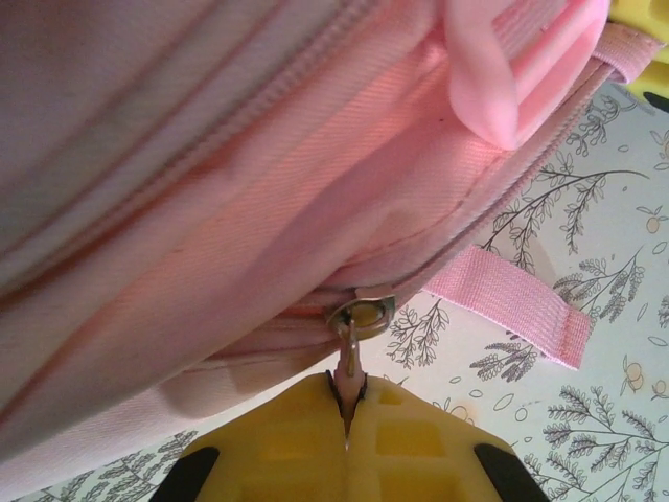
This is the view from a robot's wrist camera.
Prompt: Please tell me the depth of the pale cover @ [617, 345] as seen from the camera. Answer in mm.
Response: 194

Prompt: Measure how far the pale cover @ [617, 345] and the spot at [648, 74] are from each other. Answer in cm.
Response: 13.6

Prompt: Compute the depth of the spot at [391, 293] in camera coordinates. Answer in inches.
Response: 3.6

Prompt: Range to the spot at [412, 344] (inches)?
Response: 6.3

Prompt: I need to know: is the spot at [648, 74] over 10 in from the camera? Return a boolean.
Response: False

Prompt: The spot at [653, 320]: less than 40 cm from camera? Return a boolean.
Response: True

